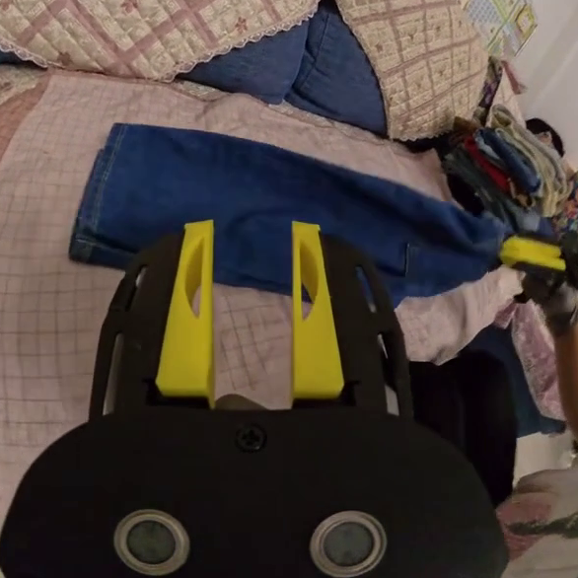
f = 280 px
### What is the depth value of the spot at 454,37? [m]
Approximately 0.660 m

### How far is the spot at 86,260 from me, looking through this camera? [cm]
Approximately 24.9 cm

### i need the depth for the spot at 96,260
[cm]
Approximately 25.4 cm

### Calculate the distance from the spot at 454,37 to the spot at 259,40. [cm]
Approximately 83.2 cm

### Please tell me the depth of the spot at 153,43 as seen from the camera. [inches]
Approximately 13.4 in

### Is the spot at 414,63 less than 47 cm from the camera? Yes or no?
No

